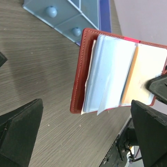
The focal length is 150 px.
pointing line of jaws within 3 cm of the credit cards located at (131, 75)
A) Yes B) No
B)
The gripper tips — how far from the holder located at (80, 69)?
A) 4 cm B) 2 cm C) 8 cm
A)
Measured only along the gripper's pointing direction, how far away from the fingertips is the credit cards located at (131, 75)?
A) 13 cm B) 6 cm C) 1 cm D) 3 cm
B)
